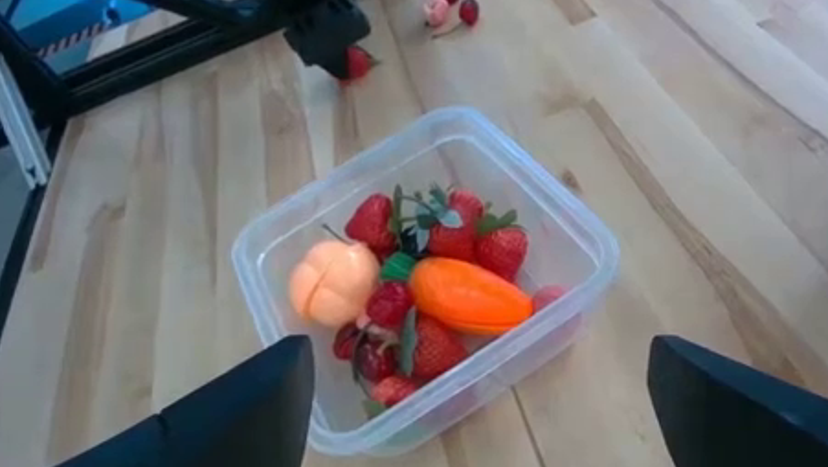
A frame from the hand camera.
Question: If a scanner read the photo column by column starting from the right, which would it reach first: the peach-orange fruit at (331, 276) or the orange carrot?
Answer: The orange carrot

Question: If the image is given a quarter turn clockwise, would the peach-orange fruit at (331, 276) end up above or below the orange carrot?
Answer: Above

